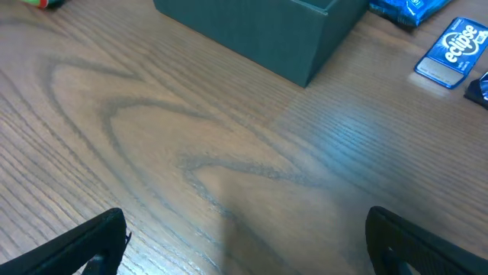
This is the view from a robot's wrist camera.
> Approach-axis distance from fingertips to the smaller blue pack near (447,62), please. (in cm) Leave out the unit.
16.1
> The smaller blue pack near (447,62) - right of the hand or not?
Yes.
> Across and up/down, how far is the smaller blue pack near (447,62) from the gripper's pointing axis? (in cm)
right by 18.7, up by 4.0
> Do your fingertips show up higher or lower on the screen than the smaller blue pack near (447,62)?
Lower.
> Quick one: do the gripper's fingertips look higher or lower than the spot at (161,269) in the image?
Higher.
